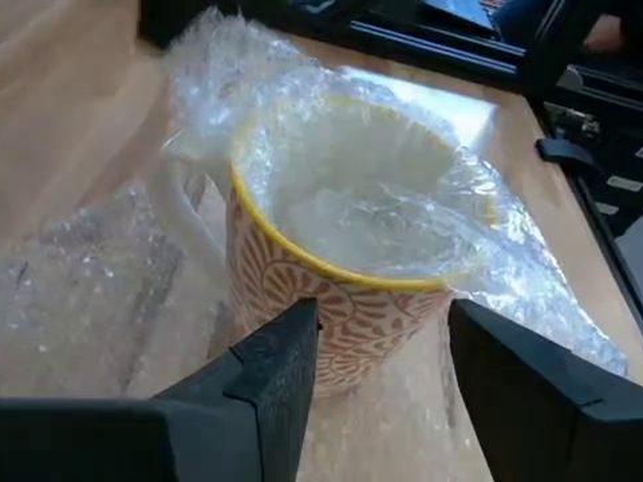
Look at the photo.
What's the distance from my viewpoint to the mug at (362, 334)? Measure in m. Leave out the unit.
0.14

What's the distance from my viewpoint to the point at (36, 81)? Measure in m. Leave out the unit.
0.30

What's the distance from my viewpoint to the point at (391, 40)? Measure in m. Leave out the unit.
0.42

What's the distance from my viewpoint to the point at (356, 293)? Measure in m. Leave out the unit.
0.12

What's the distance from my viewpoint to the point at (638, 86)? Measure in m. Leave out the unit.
0.44

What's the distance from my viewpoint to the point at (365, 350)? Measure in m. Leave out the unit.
0.15

